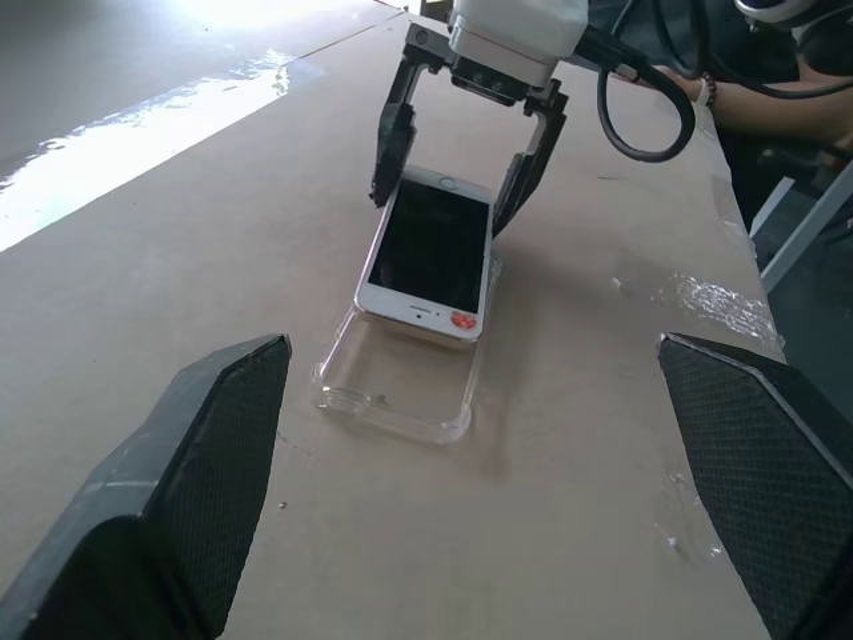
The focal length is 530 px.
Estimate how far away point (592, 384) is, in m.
0.232
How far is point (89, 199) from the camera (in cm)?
24.9
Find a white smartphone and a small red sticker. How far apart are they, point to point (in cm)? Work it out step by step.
White smartphone: at (424, 276), depth ≈ 23.9 cm
Small red sticker: at (463, 320), depth ≈ 22.7 cm
Offset in the image plane ≈ 2.6 cm
Depth offset = 23.9 - 22.7 = 1.2 cm
Straight-line distance = sqrt(offset in the image plane^2 + depth offset^2) = sqrt(2.6^2 + 1.2^2) = 2.9 cm
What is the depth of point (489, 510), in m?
0.177
